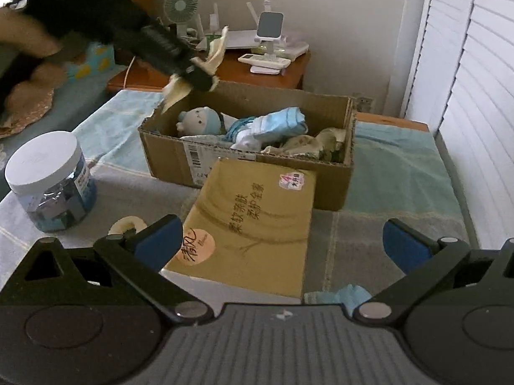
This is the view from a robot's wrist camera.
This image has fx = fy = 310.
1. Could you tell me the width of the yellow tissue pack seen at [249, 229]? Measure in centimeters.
Maybe 9.2 centimeters.
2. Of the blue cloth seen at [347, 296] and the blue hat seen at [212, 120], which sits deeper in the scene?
the blue hat
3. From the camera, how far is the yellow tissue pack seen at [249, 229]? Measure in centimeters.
About 21.9 centimeters from the camera.
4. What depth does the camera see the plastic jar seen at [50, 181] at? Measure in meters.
I'd estimate 0.238 meters.
